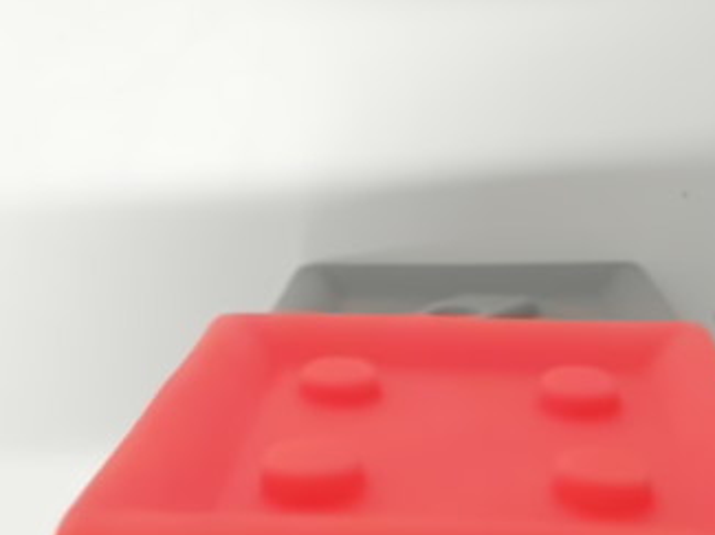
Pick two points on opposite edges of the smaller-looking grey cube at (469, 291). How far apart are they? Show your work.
Actual span ≈ 5.7 cm
Edges: (284, 291), (658, 291)
Span in pixels = 658 − 284 = 374 px
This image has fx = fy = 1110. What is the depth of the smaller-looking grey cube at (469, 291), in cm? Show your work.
Distance from the camera = focal length × actual span / span in pixels = 1110 × 5.7 / 374 = 16.9 cm
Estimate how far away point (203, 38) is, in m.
0.166
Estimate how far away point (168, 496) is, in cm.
8.2
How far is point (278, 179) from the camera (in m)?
0.171
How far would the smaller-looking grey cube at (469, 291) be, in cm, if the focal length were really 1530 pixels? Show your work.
Distance from the camera = focal length × actual span / span in pixels = 1530 × 5.7 / 374 = 23.3 cm
